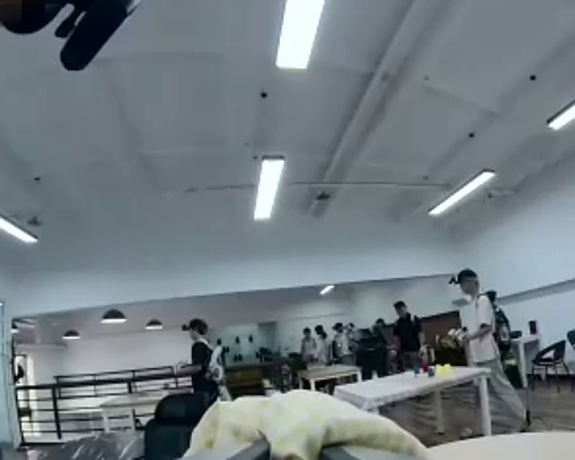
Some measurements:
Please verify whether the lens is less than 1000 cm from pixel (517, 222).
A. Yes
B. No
A.
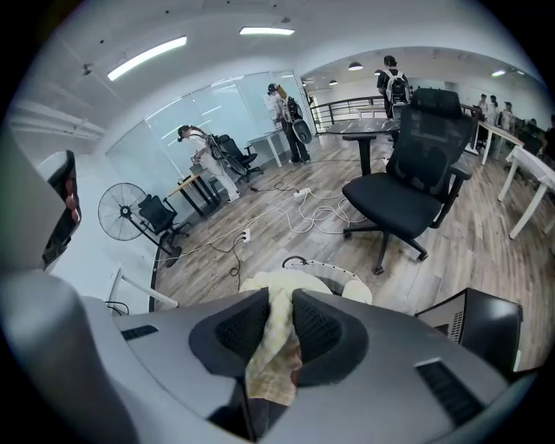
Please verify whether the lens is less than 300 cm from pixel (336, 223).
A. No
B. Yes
B.
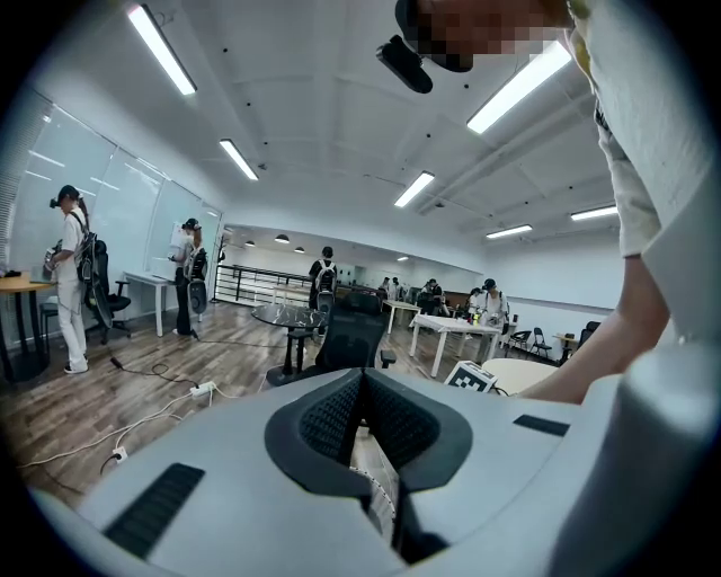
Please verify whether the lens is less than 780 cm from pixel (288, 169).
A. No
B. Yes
B.
